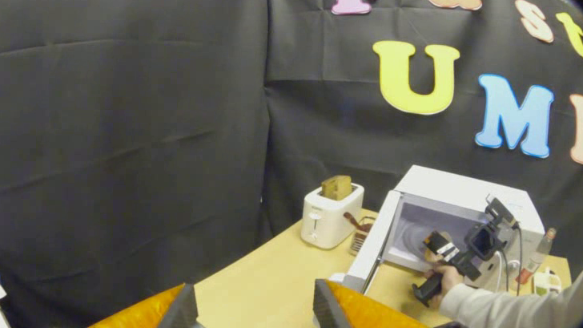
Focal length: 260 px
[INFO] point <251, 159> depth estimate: 111.4 centimetres
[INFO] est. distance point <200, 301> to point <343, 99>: 97.1 centimetres
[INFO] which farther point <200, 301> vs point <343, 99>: point <343, 99>
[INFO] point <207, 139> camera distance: 91.6 centimetres
